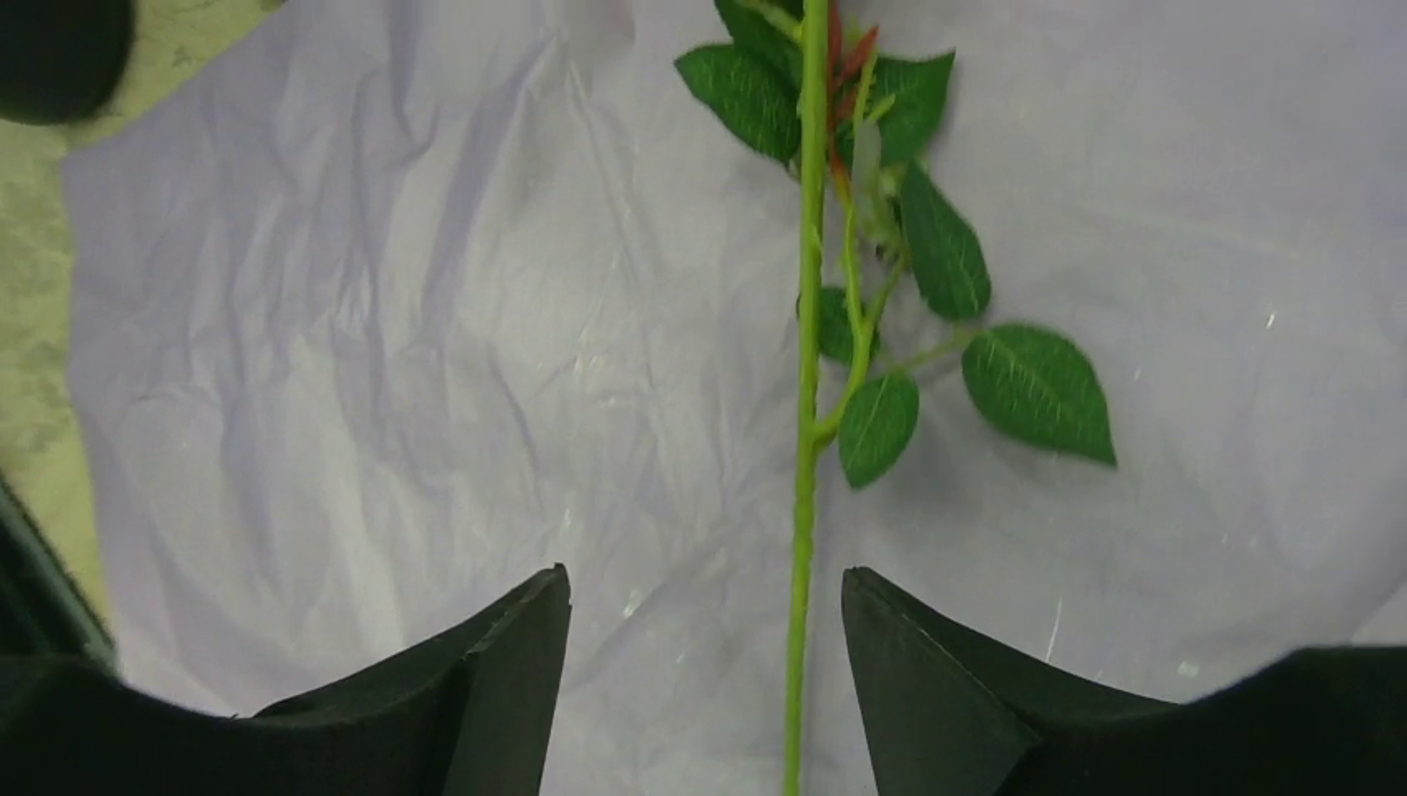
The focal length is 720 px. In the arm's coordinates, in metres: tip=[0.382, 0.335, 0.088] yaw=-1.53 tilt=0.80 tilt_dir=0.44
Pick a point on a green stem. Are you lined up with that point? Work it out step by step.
Green stem: pixel (808, 430)
Where the gripper would land if it went straight down: (793, 525)
Offset right in the image ~ 0.006 m
Offset up in the image ~ 0.029 m
Image right, in the arm's axes = (cos(yaw), sin(yaw)) = (cos(-1.53), sin(-1.53)) = (0.041, -0.999)
Image up, in the arm's axes = (-sin(yaw), cos(yaw)) = (0.999, 0.041)
Move = offset right * image right + offset up * image up = 0.006 * (0.041, -0.999) + 0.029 * (0.999, 0.041) = (0.029, -0.005) m
Target = tip + move = (0.382, 0.335) + (0.029, -0.005) = (0.411, 0.330) m
Distance to move = sqrt(0.029**2 + (-0.005)**2) = 0.029 m
Lined up (within 0.02 m)? 0.029 >= 0.02, so no
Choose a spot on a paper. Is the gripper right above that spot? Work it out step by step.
Paper: pixel (432, 373)
Where the gripper would land if it went straight down: (793, 525)
Offset right in the image ~ -0.132 m
Offset up in the image ~ 0.046 m
Image right, in the arm's axes = (cos(yaw), sin(yaw)) = (cos(-1.53), sin(-1.53)) = (0.041, -0.999)
Image up, in the arm's axes = (-sin(yaw), cos(yaw)) = (0.999, 0.041)
Move = offset right * image right + offset up * image up = -0.132 * (0.041, -0.999) + 0.046 * (0.999, 0.041) = (0.041, 0.134) m
Target = tip + move = (0.382, 0.335) + (0.041, 0.134) = (0.423, 0.469) m
Distance to move = sqrt(0.041**2 + 0.134**2) = 0.140 m
Lined up (within 0.02 m)? 0.140 >= 0.02, so no
